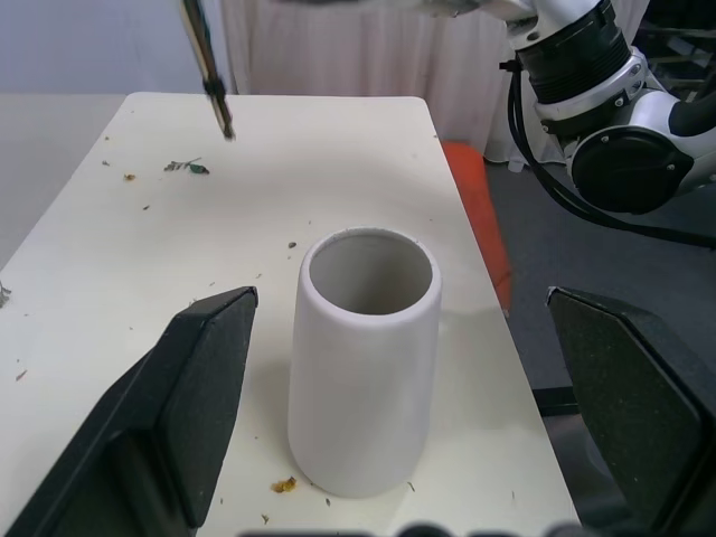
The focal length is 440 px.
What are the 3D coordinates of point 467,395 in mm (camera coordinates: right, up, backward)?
(69, -79, -279)

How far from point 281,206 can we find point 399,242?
0.245 meters

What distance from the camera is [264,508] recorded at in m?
0.229

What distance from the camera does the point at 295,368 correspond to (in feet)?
0.622

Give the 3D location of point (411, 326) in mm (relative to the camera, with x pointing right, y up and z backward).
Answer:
(20, -21, -164)

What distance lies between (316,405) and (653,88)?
0.279m

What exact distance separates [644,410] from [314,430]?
6.00 inches

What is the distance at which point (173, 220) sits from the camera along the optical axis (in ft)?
1.282

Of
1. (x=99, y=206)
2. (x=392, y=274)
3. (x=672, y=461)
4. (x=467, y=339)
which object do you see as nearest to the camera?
(x=672, y=461)

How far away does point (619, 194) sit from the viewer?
0.935 ft

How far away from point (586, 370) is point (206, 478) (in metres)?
0.074

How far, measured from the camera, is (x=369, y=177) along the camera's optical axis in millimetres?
460

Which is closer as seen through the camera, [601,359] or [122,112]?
[601,359]

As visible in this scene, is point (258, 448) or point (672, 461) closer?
point (672, 461)

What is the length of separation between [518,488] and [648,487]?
0.645ft

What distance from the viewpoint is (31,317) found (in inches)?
12.25

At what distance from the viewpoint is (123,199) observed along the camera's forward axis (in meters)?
0.411

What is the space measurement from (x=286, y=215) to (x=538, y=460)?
0.910ft

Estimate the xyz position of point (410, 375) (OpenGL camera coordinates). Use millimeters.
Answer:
(22, -44, -185)

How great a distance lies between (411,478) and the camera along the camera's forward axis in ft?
0.794

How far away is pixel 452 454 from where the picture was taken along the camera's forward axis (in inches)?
9.91

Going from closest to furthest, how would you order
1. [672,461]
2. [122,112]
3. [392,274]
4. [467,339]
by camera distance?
[672,461], [392,274], [467,339], [122,112]
